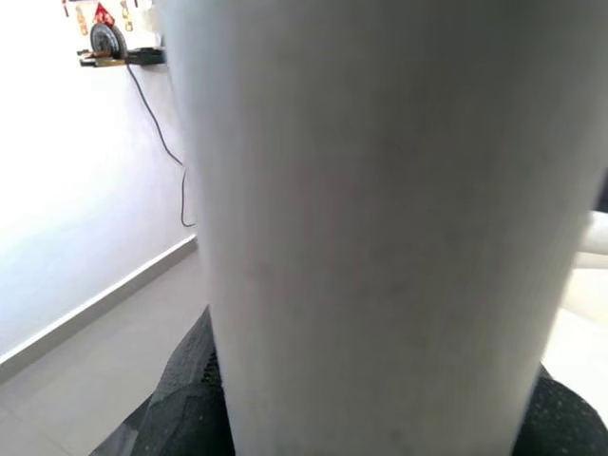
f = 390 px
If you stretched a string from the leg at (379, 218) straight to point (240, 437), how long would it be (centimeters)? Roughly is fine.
4 cm
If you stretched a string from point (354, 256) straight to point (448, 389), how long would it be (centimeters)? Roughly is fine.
3 cm
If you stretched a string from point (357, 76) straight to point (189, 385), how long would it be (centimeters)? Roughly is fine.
5 cm
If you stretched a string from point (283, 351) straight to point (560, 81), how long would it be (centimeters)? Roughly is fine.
5 cm
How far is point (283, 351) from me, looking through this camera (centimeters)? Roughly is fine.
6 cm
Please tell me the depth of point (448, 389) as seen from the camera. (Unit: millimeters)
59 mm
